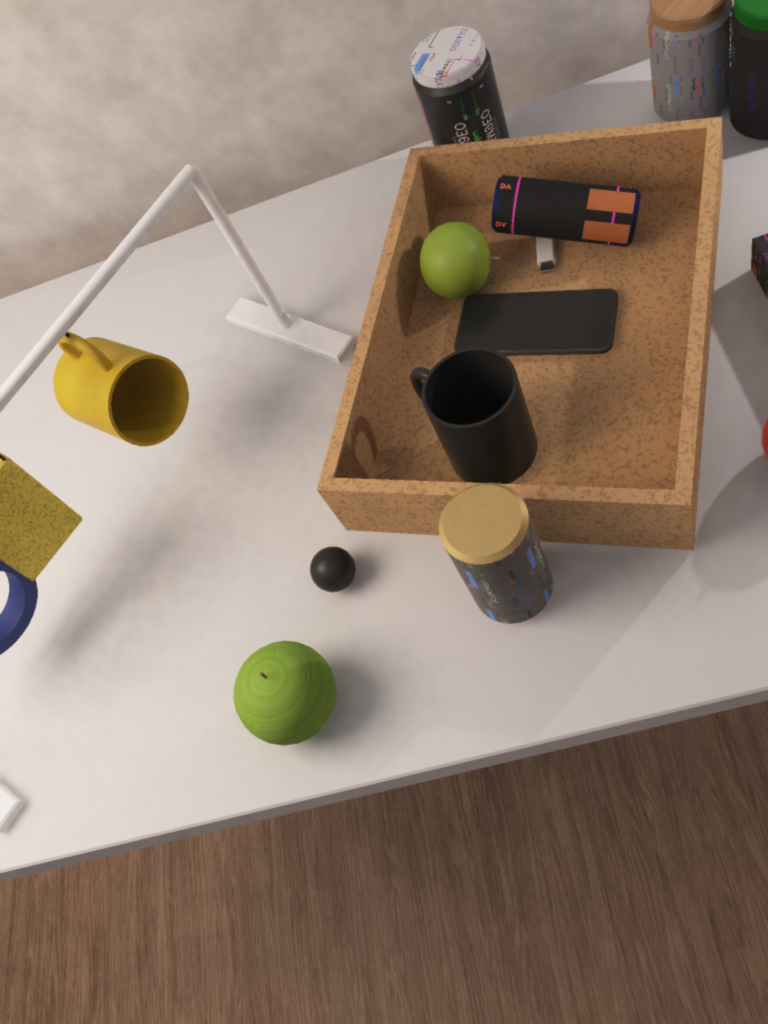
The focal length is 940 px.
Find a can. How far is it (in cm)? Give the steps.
Position in the image: (565, 210)
Edges: (493, 202), (636, 218)
Size in pixels = sqrt((636 - 493)^2 + (218 - 202)^2) = 144 px
True size ≈ 13.1 cm
Distance = focal length * true size / size in pixels = 940 * 13.1 / 144 = 85.5 cm
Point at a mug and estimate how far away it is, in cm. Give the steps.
Position in the image: (135, 395)
Edges: (55, 371), (185, 412)
Size in pixels = sqrt((185 - 55)^2 + (412 - 371)^2) = 136 px
True size ≈ 11.8 cm
Distance = focal length * true size / size in pixels = 940 * 11.8 / 136 = 81.6 cm
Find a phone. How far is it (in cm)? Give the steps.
Position in the image: (539, 322)
Edges: (458, 327), (615, 320)
Size in pixels = sqrt((615 - 458)^2 + (327 - 320)^2) = 157 px
True size ≈ 14.8 cm
Distance = focal length * true size / size in pixels = 940 * 14.8 / 157 = 88.6 cm
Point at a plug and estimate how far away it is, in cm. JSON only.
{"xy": [545, 254], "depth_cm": 91.8}
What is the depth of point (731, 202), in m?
0.893
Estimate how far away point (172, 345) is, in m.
1.036
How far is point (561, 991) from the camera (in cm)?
125.7
